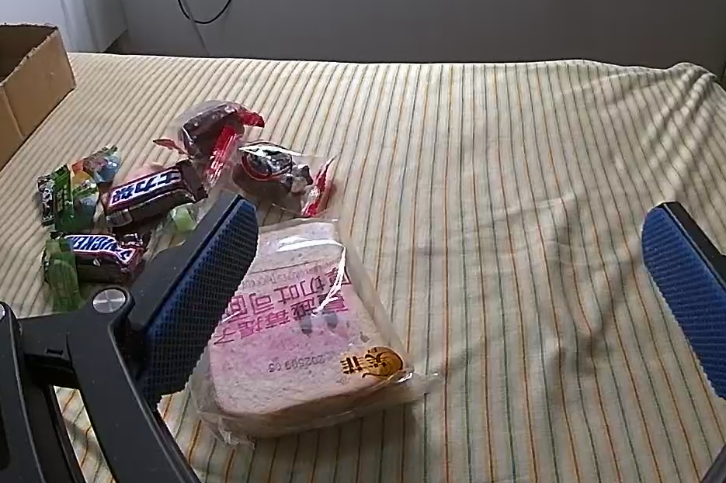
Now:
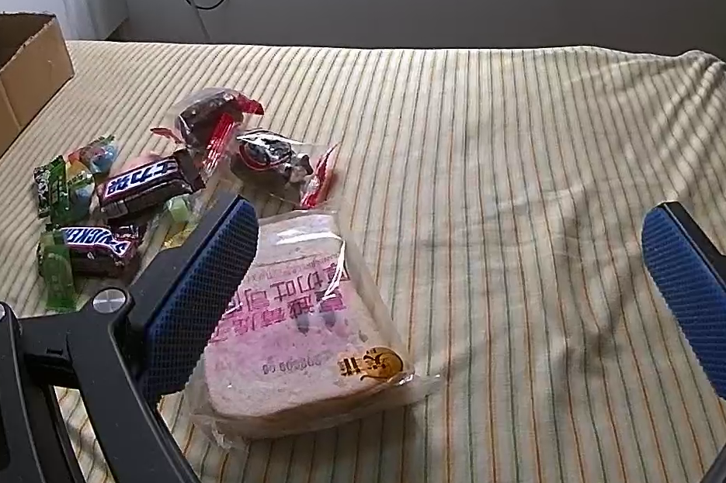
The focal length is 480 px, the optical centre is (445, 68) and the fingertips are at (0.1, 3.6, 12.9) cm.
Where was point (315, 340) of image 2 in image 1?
[318, 341]
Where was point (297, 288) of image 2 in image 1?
[300, 292]
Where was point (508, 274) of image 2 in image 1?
[503, 279]
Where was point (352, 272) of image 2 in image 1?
[352, 277]
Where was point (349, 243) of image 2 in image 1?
[349, 249]
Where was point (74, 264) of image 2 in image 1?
[80, 271]
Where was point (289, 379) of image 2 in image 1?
[293, 378]
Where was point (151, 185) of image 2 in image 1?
[154, 195]
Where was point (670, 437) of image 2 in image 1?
[662, 435]
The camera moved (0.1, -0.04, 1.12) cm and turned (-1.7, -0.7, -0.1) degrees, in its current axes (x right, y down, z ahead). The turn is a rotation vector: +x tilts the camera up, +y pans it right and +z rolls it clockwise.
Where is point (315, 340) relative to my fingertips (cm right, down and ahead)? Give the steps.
Match in image 1: (318, 341)
Lens distortion: noticeable, but triangulation still works here
Corrected for the turn = (318, 341) rotated by (1.7, 0.7, 0.1) degrees = (326, 321)
Shift in y = 321 - 340 = -19 px
Pixels from centre = 321 - 68 = 253 px
Depth = (focal length * move down - pixels from centre * move ahead) / shift = (480 * (-0.04) - 253 * 1.12) / (-19) = (-19.2 - 283.36) / (-19) = -302.56 / (-19) = 15.9 cm
Right of the camera ≈ -5.0 cm
Down from the camera ≈ 10.5 cm
From the fingertips = (right, down, depth) - fingertips = (-5.0, 10.5, 15.9) - (0.1, 3.6, 12.9) = (-5.1, 6.9, 3.0) cm
Between the fingers? no
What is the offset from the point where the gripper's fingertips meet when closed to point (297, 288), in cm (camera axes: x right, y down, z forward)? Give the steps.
Match in image 1: (300, 292)
Lens distortion: noticeable, but triangulation still works here
Corrected for the turn = (300, 292) rotated by (1.7, 0.7, 0.1) degrees = (308, 274)
Shift in y = 274 - 288 = -14 px
Pixels from centre = 274 - 68 = 206 px
Depth = (focal length * move down - pixels from centre * move ahead) / shift = (480 * (-0.04) - 206 * 1.12) / (-14) = (-19.2 - 230.72) / (-14) = -249.92 / (-14) = 17.9 cm
Right of the camera ≈ -6.2 cm
Down from the camera ≈ 9.2 cm
From the fingertips = (right, down, depth) - fingertips = (-6.2, 9.2, 17.9) - (0.1, 3.6, 12.9) = (-6.3, 5.6, 5.0) cm
Between the fingers? no
